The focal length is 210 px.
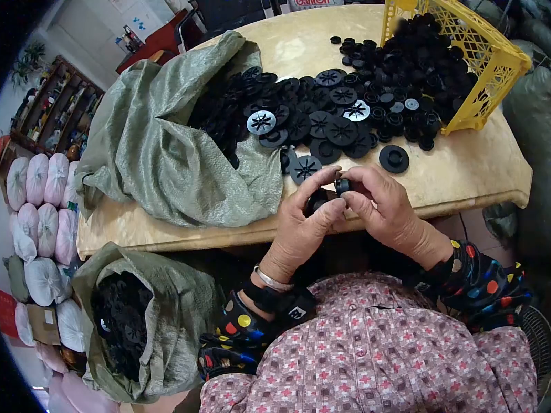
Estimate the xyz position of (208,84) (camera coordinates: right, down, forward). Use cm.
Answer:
(-18.9, -32.5, 48.4)

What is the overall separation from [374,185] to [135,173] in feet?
1.634

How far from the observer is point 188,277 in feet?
1.334

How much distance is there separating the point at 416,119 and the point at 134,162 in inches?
24.44

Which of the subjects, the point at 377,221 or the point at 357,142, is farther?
the point at 357,142

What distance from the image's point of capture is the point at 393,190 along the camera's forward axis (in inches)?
7.91

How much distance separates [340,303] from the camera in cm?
29.1

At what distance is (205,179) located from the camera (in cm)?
34.2

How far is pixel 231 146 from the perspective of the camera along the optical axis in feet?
1.317

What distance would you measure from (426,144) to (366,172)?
185mm

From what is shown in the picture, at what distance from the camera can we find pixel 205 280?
433 mm

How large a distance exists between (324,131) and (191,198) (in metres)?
0.250

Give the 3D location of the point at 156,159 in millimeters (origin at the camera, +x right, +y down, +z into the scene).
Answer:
(-281, -109, 430)

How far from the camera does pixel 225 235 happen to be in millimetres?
368

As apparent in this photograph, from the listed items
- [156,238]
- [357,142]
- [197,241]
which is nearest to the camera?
[357,142]

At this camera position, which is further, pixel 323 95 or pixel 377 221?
pixel 323 95

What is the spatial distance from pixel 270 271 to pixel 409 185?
25.1 cm

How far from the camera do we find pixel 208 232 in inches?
14.83

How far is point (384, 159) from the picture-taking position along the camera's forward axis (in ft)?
0.989

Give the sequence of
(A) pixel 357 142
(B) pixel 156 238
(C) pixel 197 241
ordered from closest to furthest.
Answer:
(A) pixel 357 142, (C) pixel 197 241, (B) pixel 156 238

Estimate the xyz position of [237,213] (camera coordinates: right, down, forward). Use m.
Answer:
(-0.062, 0.011, 0.343)

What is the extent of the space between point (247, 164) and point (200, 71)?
252 millimetres
